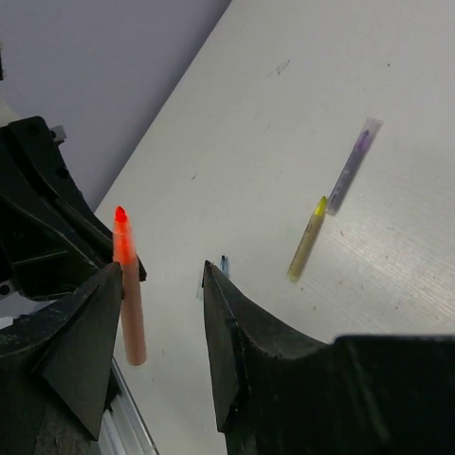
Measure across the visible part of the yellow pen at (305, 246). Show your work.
True size ≈ 10.5 cm
Endpoints: (291, 280), (325, 198)
Size in pixels = √((325 − 291)² + (280 − 198)²) = 89 px
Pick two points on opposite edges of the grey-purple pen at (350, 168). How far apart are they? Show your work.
True size ≈ 12.3 cm
Endpoints: (328, 213), (375, 119)
Size in pixels = √((375 − 328)² + (213 − 119)²) = 105 px
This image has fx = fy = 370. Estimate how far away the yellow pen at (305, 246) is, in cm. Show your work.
Distance = focal length × true size / size in pixels = 370 × 10.5 / 89 = 43.7 cm
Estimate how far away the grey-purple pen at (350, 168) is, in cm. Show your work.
Distance = focal length × true size / size in pixels = 370 × 12.3 / 105 = 43.3 cm
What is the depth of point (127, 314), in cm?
18.2
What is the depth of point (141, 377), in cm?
54.8
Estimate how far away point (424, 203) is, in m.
0.362
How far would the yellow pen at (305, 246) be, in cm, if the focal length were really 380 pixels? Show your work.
Distance = focal length × true size / size in pixels = 380 × 10.5 / 89 = 44.8 cm
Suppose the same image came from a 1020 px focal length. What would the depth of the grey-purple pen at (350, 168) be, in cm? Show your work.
Distance = focal length × true size / size in pixels = 1020 × 12.3 / 105 = 119.5 cm
